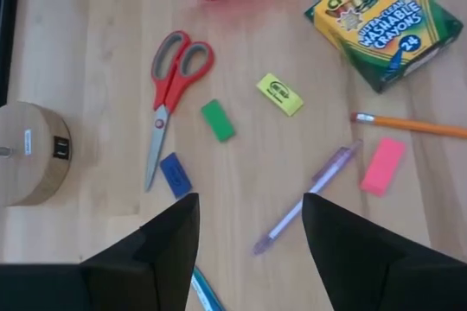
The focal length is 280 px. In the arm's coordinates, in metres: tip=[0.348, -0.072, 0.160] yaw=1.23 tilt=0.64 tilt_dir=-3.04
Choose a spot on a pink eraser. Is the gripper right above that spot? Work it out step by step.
Pink eraser: at (389, 154)
Going straight down, the gripper lands at: (292, 215)
Error right in the image ≈ 0.086 m
Error up in the image ≈ 0.052 m
Image right, in the arm's axes = (cos(yaw), sin(yaw)) = (cos(1.23), sin(1.23)) = (0.334, 0.942)
Image up, in the arm's axes = (-sin(yaw), cos(yaw)) = (-0.942, 0.334)
Move = error right × image right + error up × image up = 0.086 × (0.334, 0.942) + 0.052 × (-0.942, 0.334) = (-0.020, 0.098) m
Target = tip + move = (0.348, -0.072) + (-0.020, 0.098) = (0.328, 0.026) m
Length of the move = √((-0.020)² + 0.098²) = 0.100 m
Lined up (within 0.02 m)? 0.100 ≥ 0.02, so no
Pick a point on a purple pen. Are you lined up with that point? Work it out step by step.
Purple pen: at (337, 162)
Going straight down, the gripper lands at: (292, 215)
Error right in the image ≈ 0.043 m
Error up in the image ≈ 0.046 m
Image right, in the arm's axes = (cos(yaw), sin(yaw)) = (cos(1.23), sin(1.23)) = (0.334, 0.942)
Image up, in the arm's axes = (-sin(yaw), cos(yaw)) = (-0.942, 0.334)
Move = error right × image right + error up × image up = 0.043 × (0.334, 0.942) + 0.046 × (-0.942, 0.334) = (-0.029, 0.056) m
Target = tip + move = (0.348, -0.072) + (-0.029, 0.056) = (0.319, -0.016) m
Length of the move = √((-0.029)² + 0.056²) = 0.063 m
Lined up (within 0.02 m)? 0.063 ≥ 0.02, so no
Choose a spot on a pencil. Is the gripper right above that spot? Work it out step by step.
Pencil: at (458, 132)
Going straight down, the gripper lands at: (292, 215)
Error right in the image ≈ 0.138 m
Error up in the image ≈ 0.066 m
Image right, in the arm's axes = (cos(yaw), sin(yaw)) = (cos(1.23), sin(1.23)) = (0.334, 0.942)
Image up, in the arm's axes = (-sin(yaw), cos(yaw)) = (-0.942, 0.334)
Move = error right × image right + error up × image up = 0.138 × (0.334, 0.942) + 0.066 × (-0.942, 0.334) = (-0.016, 0.152) m
Target = tip + move = (0.348, -0.072) + (-0.016, 0.152) = (0.332, 0.080) m
Length of the move = √((-0.016)² + 0.152²) = 0.153 m
Lined up (within 0.02 m)? 0.153 ≥ 0.02, so no
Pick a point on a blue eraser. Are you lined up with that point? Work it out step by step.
Blue eraser: at (169, 164)
Going straight down, the gripper lands at: (292, 215)
Error right in the image ≈ -0.130 m
Error up in the image ≈ 0.057 m
Image right, in the arm's axes = (cos(yaw), sin(yaw)) = (cos(1.23), sin(1.23)) = (0.334, 0.942)
Image up, in the arm's axes = (-sin(yaw), cos(yaw)) = (-0.942, 0.334)
Move = error right × image right + error up × image up = -0.130 × (0.334, 0.942) + 0.057 × (-0.942, 0.334) = (-0.097, -0.103) m
Target = tip + move = (0.348, -0.072) + (-0.097, -0.103) = (0.251, -0.175) m
Length of the move = √((-0.097)² + (-0.103)²) = 0.141 m
Lined up (within 0.02 m)? 0.141 ≥ 0.02, so no
